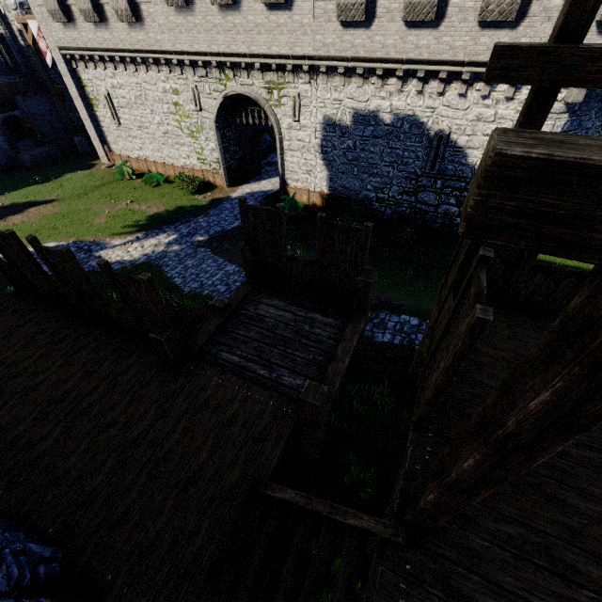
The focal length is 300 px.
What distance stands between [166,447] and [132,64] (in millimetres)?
25922

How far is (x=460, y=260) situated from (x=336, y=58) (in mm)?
16031

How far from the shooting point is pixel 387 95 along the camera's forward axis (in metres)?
15.8

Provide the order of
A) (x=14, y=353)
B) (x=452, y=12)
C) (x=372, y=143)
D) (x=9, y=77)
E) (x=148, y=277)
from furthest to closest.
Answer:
(x=9, y=77) → (x=372, y=143) → (x=452, y=12) → (x=14, y=353) → (x=148, y=277)

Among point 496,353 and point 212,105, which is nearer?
point 496,353

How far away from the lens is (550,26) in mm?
11711

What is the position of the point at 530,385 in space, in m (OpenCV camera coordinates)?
(1.11, 0.41, 1.46)

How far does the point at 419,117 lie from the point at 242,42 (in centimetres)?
1052

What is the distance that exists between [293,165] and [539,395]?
21480mm

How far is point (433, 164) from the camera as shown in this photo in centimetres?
1688

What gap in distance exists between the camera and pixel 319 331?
6.84 meters

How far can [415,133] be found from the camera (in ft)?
53.5

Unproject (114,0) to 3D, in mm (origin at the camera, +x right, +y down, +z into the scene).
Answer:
(-10817, -17410, 17438)

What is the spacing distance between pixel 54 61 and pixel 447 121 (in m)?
33.7

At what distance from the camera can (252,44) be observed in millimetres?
16375

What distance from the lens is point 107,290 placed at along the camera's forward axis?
15242 mm

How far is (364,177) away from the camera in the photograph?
19016mm

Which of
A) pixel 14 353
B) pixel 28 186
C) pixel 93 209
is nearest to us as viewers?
pixel 14 353

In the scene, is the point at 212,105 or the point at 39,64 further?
the point at 39,64

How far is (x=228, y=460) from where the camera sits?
4.84 meters

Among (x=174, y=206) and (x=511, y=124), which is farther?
(x=174, y=206)

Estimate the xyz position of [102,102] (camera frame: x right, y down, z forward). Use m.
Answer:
(-15.72, -15.72, 23.89)

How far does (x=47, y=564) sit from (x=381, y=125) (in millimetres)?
19958
